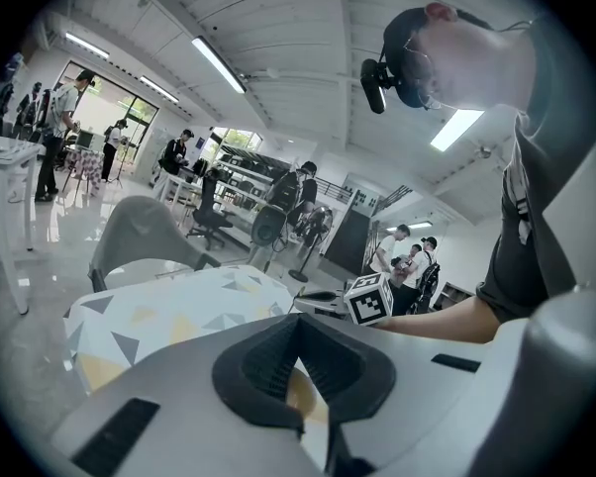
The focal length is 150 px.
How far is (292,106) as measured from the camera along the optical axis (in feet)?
7.558

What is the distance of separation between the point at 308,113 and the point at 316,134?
55.4cm

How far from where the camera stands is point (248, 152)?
2861 mm

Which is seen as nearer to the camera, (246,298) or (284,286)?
(246,298)

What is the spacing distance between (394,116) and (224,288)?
2.689 meters

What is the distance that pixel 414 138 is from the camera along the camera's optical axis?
1.675 m

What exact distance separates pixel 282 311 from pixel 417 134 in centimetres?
274.7

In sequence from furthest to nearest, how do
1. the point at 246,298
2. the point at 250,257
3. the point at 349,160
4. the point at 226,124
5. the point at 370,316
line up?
1. the point at 226,124
2. the point at 349,160
3. the point at 250,257
4. the point at 246,298
5. the point at 370,316

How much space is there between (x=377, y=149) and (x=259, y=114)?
2.607 m

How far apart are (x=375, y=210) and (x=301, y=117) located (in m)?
3.095

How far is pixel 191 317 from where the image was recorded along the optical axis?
289 mm

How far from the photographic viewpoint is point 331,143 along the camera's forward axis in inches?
109.92

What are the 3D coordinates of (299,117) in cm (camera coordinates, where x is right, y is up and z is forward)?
(3.7, 249.5, 257.7)

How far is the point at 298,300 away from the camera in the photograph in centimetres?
31.4

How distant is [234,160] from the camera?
2942 millimetres

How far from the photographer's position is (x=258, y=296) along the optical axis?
0.528m

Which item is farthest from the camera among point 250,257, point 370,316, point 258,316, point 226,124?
point 226,124

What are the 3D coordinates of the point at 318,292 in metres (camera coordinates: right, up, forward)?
(0.048, -0.129, 0.342)

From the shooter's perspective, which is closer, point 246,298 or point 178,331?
point 178,331

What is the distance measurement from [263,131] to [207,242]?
10.083ft

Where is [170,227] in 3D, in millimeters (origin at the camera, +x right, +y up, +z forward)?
(-591, 53, 569)

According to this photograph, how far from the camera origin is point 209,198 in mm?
1915

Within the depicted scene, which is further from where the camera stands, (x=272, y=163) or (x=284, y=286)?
(x=272, y=163)
